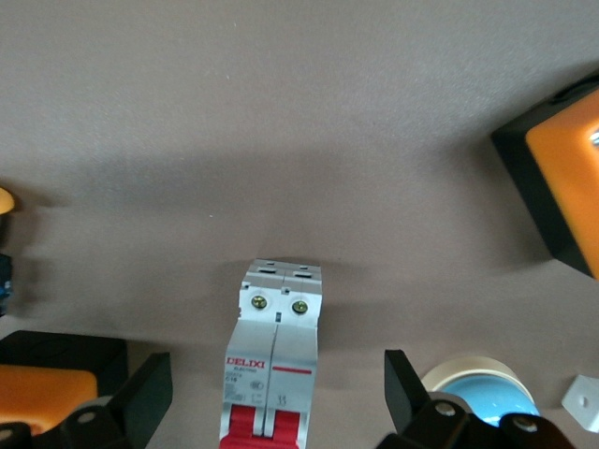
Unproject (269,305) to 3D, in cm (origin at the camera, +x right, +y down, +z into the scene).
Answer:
(-1.4, 3.4, 15.7)

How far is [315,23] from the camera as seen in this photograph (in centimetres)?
16.8

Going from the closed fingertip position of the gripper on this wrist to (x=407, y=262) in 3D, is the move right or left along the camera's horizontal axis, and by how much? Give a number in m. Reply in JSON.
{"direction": "right", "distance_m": 0.067}

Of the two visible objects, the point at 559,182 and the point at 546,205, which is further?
the point at 546,205

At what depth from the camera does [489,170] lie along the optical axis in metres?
0.18

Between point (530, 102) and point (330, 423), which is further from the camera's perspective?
point (330, 423)

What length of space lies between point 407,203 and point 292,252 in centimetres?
6.5

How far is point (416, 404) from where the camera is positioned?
0.11 meters

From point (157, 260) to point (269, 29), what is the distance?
0.13 meters

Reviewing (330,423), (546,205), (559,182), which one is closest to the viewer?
(559,182)

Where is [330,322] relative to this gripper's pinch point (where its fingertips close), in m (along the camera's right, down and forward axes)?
(0.027, -0.006, 0.040)

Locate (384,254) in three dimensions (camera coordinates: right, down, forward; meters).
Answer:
(0.044, 0.015, 0.193)

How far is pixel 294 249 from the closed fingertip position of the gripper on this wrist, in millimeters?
57

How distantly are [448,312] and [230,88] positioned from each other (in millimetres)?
165

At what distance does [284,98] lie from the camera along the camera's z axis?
17.7cm

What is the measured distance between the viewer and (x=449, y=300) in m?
0.20

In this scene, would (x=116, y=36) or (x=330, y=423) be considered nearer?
(x=116, y=36)

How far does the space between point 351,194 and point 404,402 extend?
10.1 cm

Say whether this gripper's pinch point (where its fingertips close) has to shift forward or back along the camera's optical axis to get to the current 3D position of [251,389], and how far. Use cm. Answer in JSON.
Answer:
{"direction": "back", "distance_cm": 2.3}

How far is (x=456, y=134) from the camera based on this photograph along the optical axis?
17.6 cm

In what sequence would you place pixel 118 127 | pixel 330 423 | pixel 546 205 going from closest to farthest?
pixel 546 205 → pixel 118 127 → pixel 330 423

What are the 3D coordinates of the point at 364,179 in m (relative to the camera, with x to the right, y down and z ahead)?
(0.032, -0.024, 0.184)

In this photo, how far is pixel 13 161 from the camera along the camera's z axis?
0.19 metres

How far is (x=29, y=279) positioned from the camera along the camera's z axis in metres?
0.21

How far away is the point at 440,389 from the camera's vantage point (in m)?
0.19

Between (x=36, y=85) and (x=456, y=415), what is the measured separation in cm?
23.0

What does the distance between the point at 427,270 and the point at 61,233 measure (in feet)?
0.66
